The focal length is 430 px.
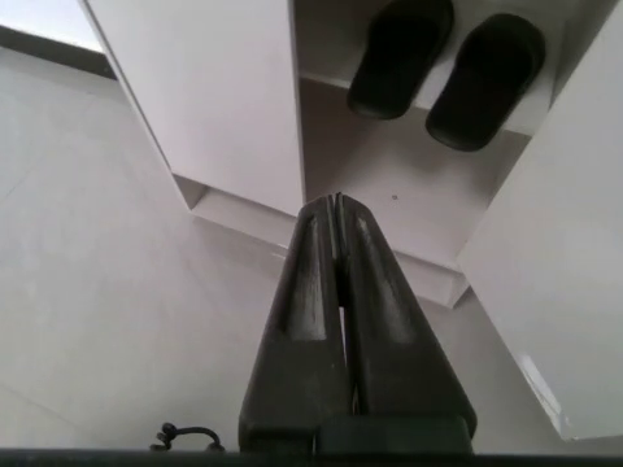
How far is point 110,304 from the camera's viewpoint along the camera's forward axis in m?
0.859

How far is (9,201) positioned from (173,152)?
1.767 ft

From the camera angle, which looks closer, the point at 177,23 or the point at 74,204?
the point at 177,23

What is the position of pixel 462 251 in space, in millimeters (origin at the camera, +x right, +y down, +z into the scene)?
(230, 27, 654)

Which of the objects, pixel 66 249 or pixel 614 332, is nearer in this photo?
pixel 614 332

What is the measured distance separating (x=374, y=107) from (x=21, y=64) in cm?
117.6

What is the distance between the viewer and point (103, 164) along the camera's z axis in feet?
3.340

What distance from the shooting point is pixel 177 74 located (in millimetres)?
549

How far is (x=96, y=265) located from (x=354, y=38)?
0.694m

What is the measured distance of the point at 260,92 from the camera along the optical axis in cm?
51.7

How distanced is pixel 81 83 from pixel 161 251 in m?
0.594

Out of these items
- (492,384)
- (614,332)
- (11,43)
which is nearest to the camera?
(614,332)

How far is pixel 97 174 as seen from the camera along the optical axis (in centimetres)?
100.5

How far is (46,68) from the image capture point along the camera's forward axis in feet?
3.868

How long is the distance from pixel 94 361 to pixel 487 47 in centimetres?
84.8

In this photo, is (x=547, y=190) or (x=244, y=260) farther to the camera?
(x=244, y=260)

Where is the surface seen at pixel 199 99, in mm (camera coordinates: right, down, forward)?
(-154, -183, 576)

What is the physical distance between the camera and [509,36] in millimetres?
534

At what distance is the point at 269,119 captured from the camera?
1.815ft

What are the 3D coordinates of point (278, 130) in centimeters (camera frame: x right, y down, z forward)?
(-4.5, -13.7, 56.4)

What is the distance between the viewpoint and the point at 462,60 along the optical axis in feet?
1.789

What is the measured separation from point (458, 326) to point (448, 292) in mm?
67

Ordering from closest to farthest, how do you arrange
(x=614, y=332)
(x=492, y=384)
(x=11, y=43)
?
(x=614, y=332) → (x=492, y=384) → (x=11, y=43)
